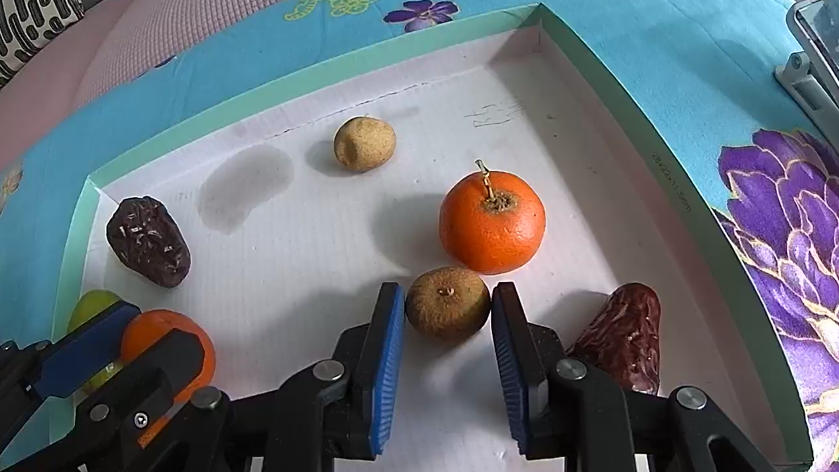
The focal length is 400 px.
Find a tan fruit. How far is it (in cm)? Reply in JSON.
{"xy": [365, 144], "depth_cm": 16.5}
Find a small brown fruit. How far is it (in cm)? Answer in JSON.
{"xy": [446, 304], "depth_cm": 11.8}
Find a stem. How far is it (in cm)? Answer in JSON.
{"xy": [487, 183], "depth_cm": 12.9}
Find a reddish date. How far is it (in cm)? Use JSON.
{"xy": [623, 334], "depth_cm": 10.4}
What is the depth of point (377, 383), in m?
0.077
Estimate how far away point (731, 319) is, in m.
0.108
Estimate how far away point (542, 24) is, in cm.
19.4
